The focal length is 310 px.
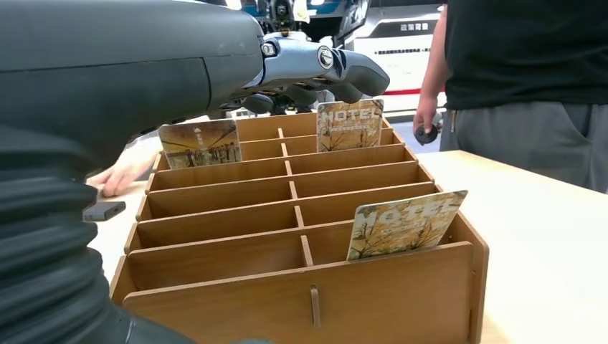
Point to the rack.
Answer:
(301,302)

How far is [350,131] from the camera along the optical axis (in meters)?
0.183
